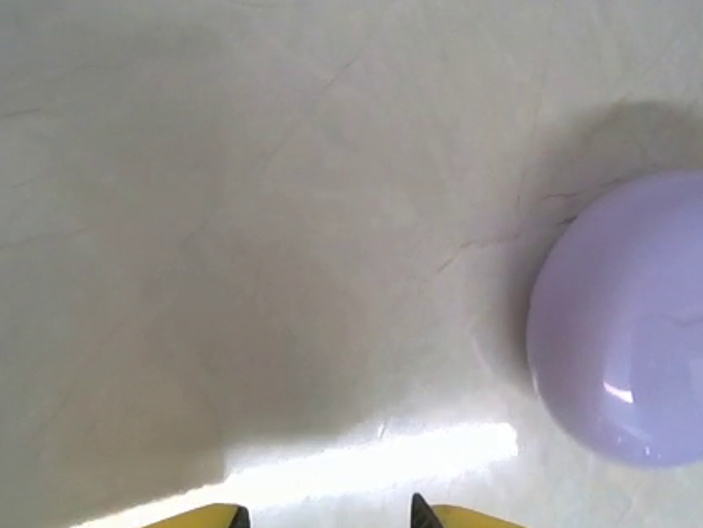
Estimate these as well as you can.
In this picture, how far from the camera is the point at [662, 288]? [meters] Around 0.096 m.
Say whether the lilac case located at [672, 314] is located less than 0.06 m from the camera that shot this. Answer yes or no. No
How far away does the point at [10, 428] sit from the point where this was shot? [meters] Depth: 0.090 m.
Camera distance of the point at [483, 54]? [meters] Looks like 0.100 m.
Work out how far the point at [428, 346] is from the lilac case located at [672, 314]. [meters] About 0.037 m apart.
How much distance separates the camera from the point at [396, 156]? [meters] Close to 0.099 m.
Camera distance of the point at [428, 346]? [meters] The depth is 0.109 m.
